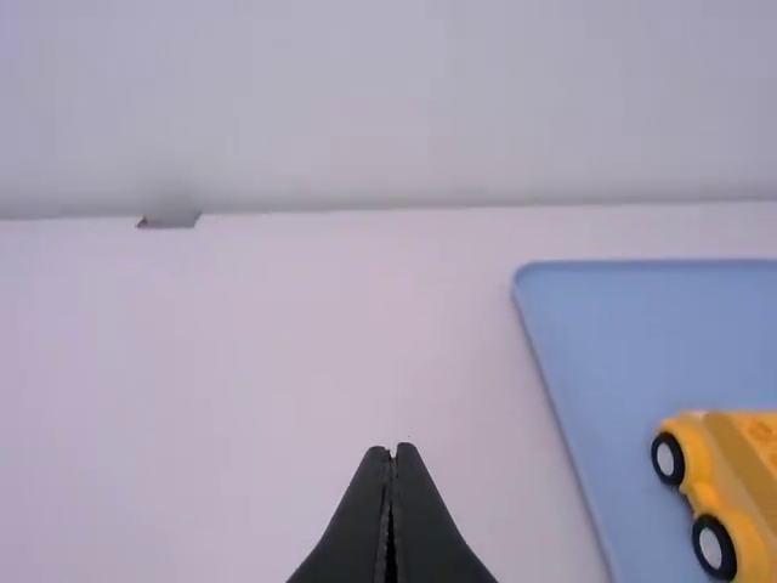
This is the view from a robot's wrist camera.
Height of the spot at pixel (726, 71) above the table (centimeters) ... 14
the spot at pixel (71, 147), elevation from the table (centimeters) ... 7
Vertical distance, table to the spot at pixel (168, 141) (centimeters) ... 8
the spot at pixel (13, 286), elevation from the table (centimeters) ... 0
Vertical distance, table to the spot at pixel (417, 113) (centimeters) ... 10
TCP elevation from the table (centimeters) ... 17
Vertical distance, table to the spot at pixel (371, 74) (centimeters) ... 14
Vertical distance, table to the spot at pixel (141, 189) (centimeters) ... 2
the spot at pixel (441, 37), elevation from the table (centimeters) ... 17
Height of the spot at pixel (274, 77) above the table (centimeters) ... 14
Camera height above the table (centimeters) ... 25
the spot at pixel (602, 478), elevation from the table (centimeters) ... 0
